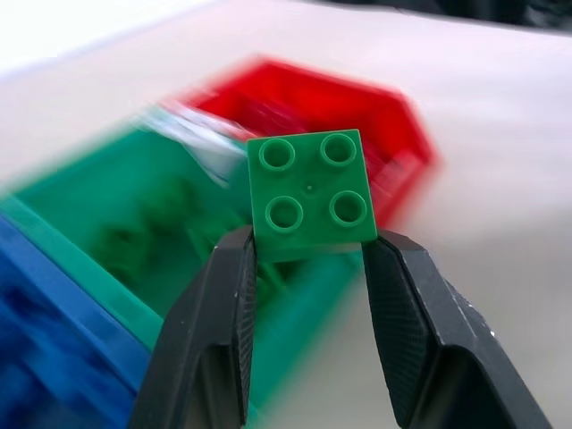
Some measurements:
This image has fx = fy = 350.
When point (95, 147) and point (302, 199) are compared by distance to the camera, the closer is point (302, 199).
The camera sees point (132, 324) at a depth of 13.3 centimetres.
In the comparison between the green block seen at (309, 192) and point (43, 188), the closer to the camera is the green block seen at (309, 192).
